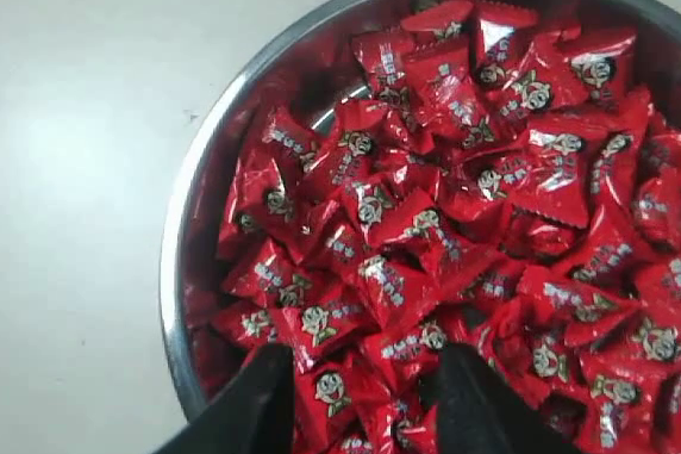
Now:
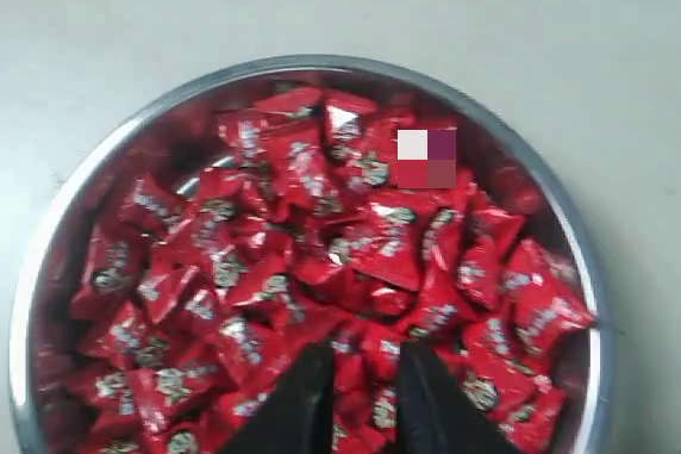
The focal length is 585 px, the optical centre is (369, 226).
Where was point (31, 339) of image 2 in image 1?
[179, 275]
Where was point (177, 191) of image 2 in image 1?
[312, 126]
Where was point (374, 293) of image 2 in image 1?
[533, 231]
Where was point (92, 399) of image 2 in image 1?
[239, 338]
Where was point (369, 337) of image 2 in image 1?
[528, 280]
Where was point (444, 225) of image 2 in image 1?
[617, 153]
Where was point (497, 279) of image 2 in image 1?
[680, 214]
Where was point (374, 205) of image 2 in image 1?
[533, 133]
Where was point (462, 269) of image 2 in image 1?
[639, 204]
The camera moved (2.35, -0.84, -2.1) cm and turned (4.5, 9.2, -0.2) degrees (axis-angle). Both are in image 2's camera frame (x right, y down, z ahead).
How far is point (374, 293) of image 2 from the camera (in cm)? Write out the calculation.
Match in image 1: (533, 231)
Lens distortion: small
Corrected for the turn = (533, 231) rotated by (-4.5, -9.2, 0.2) degrees = (436, 277)
Disparity in x = 436 - 374 = 62 px
Pixels from centre = 436 - 369 = 67 px
Depth = (focal length * move right - pixels from centre * move ahead) / disparity = (585 * 2.35 - 67 * (-2.1)) / 62 = (1374.75 - (-140.7)) / 62 = 1515.45 / 62 = 24.4 cm
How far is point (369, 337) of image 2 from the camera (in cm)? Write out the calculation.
Match in image 1: (528, 280)
Lens distortion: small
Corrected for the turn = (528, 280) rotated by (-4.5, -9.2, 0.2) degrees = (431, 325)
Disparity in x = 431 - 369 = 62 px
Pixels from centre = 431 - 369 = 62 px
Depth = (focal length * move right - pixels from centre * move ahead) / disparity = (585 * 2.35 - 62 * (-2.1)) / 62 = (1374.75 - (-130.2)) / 62 = 1504.95 / 62 = 24.3 cm
